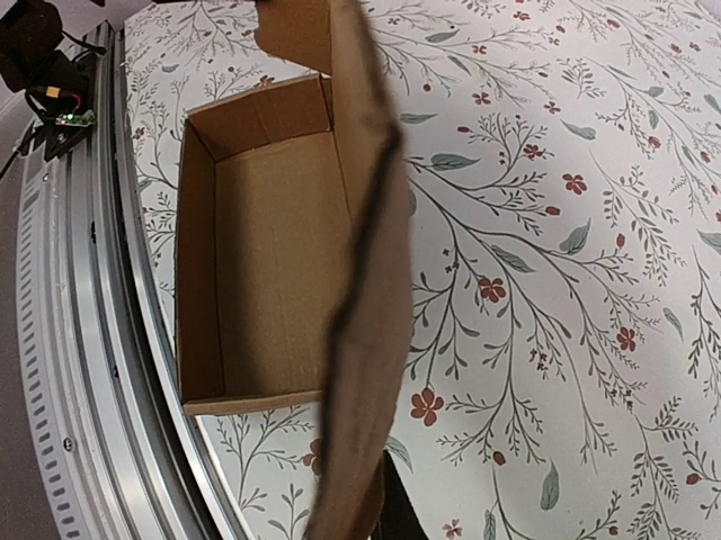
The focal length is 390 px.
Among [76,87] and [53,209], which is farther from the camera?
[76,87]

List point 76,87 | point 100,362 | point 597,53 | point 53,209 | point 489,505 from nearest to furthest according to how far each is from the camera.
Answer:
point 489,505 < point 100,362 < point 597,53 < point 53,209 < point 76,87

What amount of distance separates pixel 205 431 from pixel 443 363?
142mm

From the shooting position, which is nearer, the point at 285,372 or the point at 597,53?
the point at 285,372

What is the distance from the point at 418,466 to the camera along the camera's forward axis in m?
0.179

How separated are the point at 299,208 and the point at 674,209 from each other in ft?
0.848

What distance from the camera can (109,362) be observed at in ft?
0.732

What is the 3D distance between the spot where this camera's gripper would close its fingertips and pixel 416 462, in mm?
102

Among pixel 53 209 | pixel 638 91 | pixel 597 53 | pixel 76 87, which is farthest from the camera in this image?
pixel 76 87

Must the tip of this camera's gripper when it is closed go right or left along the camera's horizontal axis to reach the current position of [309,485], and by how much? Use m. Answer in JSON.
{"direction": "left", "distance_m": 0.030}

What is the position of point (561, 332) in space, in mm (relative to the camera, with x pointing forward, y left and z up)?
(191, -110, -36)

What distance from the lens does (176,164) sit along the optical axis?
27.7 centimetres

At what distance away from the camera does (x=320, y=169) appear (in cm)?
24.5

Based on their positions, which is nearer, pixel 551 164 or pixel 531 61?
pixel 551 164

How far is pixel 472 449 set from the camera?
0.582 feet

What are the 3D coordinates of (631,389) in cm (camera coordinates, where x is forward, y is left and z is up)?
(17.2, -15.2, -6.9)

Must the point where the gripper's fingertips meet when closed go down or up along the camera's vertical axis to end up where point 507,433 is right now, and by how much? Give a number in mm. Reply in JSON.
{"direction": "down", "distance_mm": 34}

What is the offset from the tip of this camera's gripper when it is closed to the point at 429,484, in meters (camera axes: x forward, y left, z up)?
(0.081, -0.034, -0.059)

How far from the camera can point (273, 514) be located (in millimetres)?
177

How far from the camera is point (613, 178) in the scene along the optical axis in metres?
0.219

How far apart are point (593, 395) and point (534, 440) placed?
0.042m

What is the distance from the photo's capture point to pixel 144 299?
23.9 cm

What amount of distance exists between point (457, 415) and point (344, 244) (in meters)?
0.115

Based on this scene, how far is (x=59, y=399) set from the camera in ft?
0.709

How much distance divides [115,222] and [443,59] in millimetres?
301

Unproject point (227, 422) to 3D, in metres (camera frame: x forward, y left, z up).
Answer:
(0.200, 0.078, -0.089)

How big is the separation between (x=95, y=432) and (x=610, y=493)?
0.325 m
